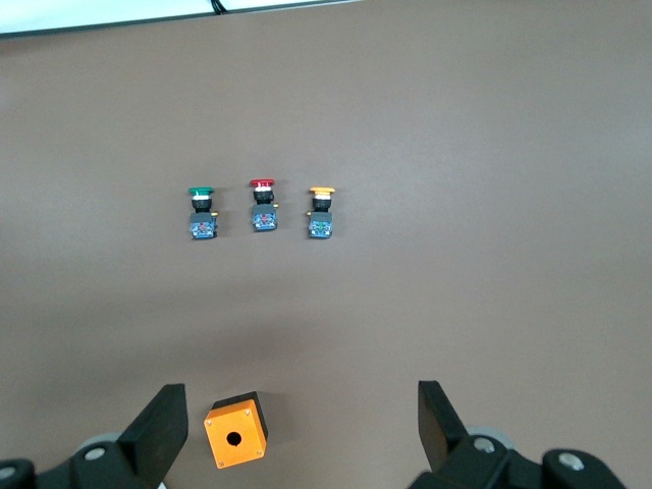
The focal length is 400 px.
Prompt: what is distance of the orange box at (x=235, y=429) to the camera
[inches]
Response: 22.9 inches

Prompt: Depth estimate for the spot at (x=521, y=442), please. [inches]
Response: 26.1 inches

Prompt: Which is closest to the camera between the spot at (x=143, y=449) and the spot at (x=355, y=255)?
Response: The spot at (x=143, y=449)

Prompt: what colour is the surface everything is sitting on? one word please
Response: grey

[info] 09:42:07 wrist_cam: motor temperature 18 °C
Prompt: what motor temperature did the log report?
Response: the log reported a motor temperature of 18 °c.

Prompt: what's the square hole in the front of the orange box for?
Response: the hole is round, not square

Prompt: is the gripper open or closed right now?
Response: it's open

